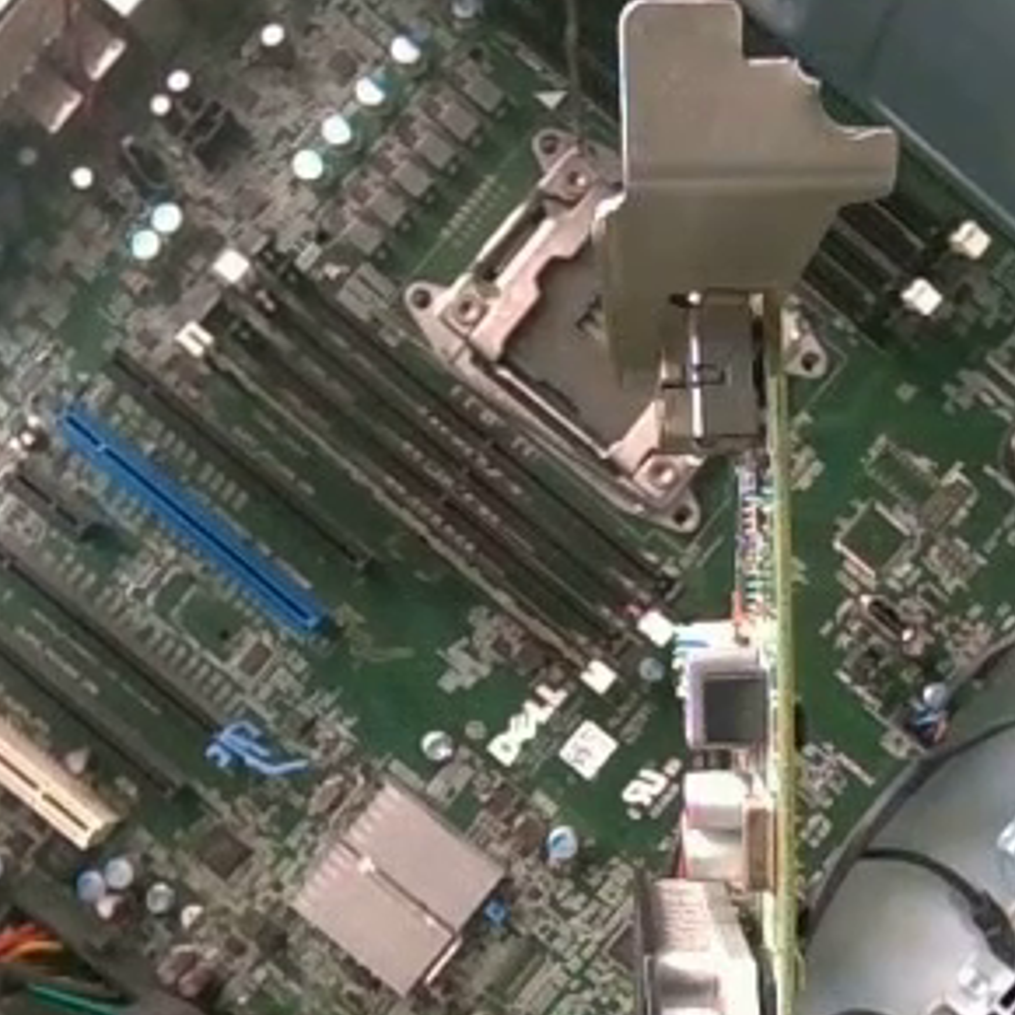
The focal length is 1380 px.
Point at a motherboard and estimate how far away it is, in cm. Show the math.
Pixel: (267, 596)
Edges: (27, 162), (826, 849)
Apparent size = √((826 − 27)² + (849 − 162)²) = 1054 px
Real size ≈ 28.9 cm
Distance from the camera = focal length × real size / apparent size = 1380 × 28.9 / 1054 = 37.8 cm
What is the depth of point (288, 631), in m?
0.383
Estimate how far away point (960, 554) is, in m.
0.388
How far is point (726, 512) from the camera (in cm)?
38.7
